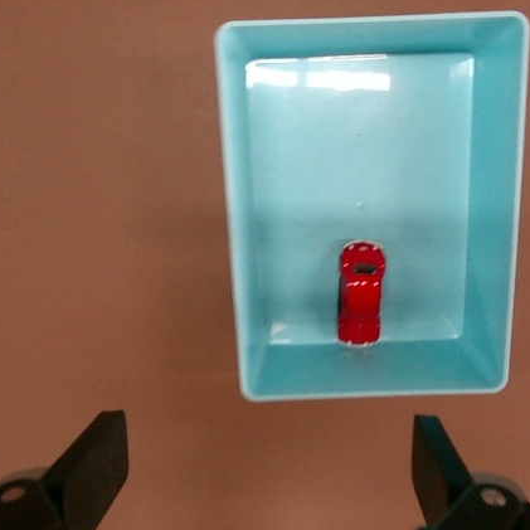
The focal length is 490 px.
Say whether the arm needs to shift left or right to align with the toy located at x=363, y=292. right
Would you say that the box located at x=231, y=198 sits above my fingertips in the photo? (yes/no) yes
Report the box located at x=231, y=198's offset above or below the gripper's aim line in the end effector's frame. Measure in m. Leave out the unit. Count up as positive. 0.074
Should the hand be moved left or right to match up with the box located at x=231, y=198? left
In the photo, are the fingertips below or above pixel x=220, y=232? below
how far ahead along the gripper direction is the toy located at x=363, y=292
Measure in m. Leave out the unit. 0.301
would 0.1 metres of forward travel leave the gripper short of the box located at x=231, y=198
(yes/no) yes
